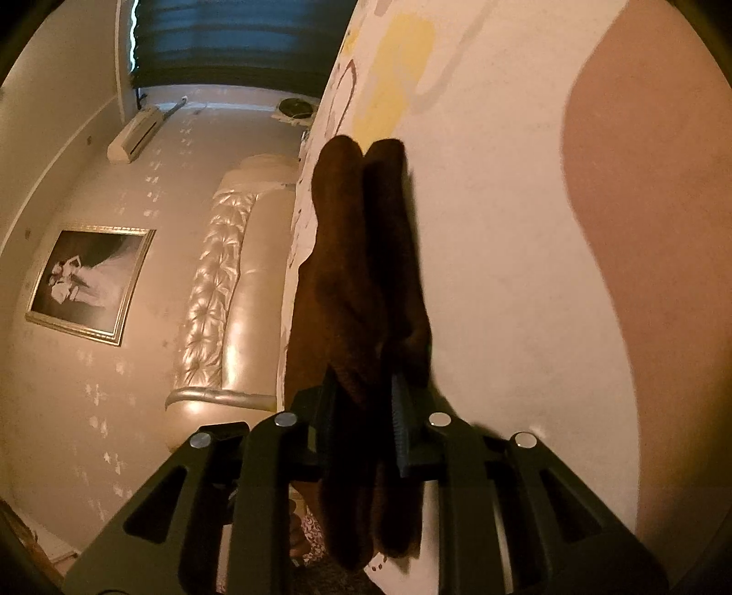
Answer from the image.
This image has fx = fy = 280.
3D distance between the spot at pixel (148, 149) and the spot at pixel (530, 196) ... 304.9 centimetres
padded cream headboard pixel ... (220, 284)
sheet in view ... Yes
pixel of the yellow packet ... No yellow packet visible
